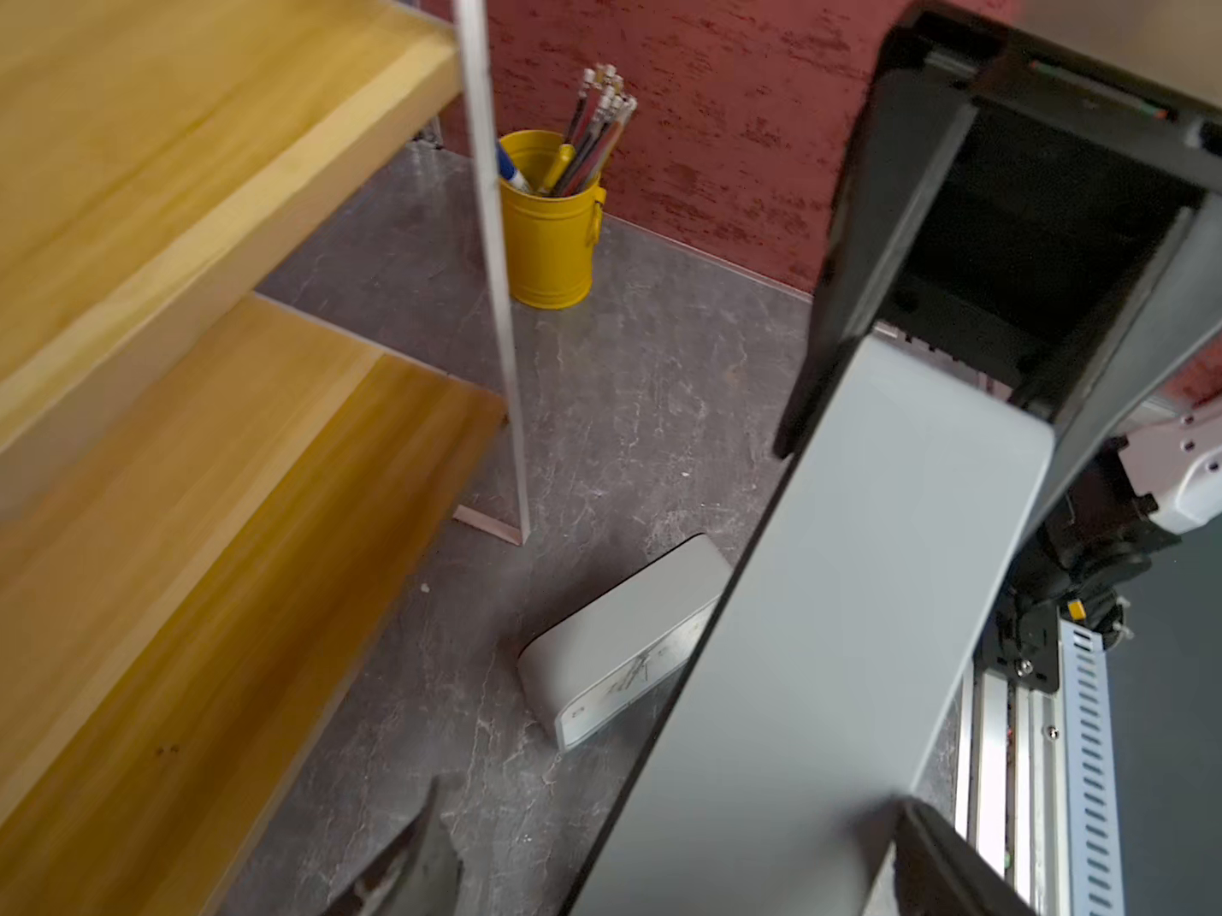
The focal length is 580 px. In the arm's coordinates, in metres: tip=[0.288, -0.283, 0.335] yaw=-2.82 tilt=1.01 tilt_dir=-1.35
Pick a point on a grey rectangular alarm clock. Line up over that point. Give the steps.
Grey rectangular alarm clock: pixel (607, 653)
Spot straight below the gripper: (673, 834)
Offset right in the picture ≈ -0.004 m
Offset up in the picture ≈ 0.096 m
Picture right, in the arm's axes = (cos(yaw), sin(yaw)) = (cos(-2.82), sin(-2.82)) = (-0.949, -0.316)
Picture up, in the arm's axes = (-sin(yaw), cos(yaw)) = (0.316, -0.949)
Move = offset right * picture right + offset up * picture up = -0.004 * (-0.949, -0.316) + 0.096 * (0.316, -0.949) = (0.034, -0.090) m
New position = tip + move = (0.288, -0.283) + (0.034, -0.090) = (0.322, -0.373) m
Length of the move = sqrt(0.034^2 + (-0.090)^2) = 0.096 m
Lined up before moving (within 0.02 m)? 0.096 >= 0.02, so no
